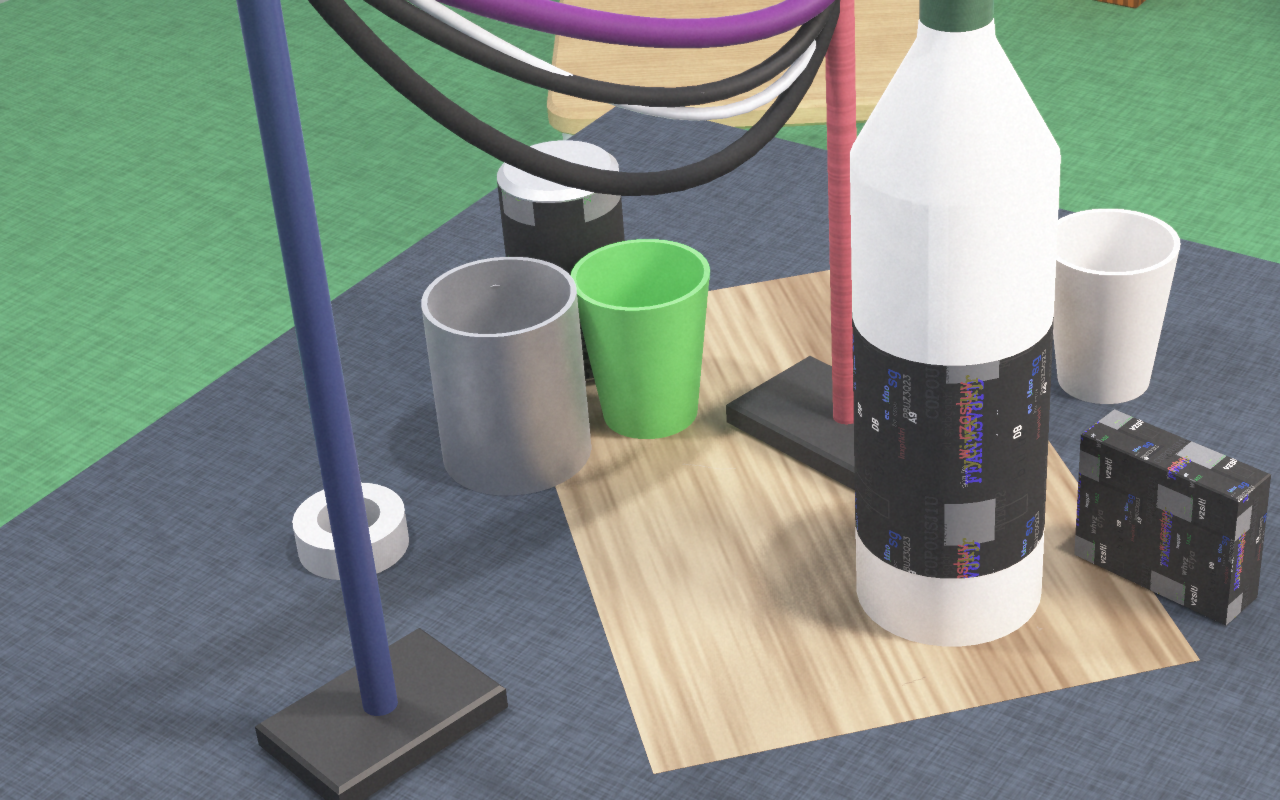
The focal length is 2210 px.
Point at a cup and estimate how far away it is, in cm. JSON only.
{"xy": [1110, 305], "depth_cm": 113.8}
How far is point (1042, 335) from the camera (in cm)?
95.2
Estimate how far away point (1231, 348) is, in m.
1.218
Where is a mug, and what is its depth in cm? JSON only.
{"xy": [510, 378], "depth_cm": 110.7}
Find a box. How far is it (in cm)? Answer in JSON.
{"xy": [1171, 515], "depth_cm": 101.6}
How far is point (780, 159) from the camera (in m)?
1.439
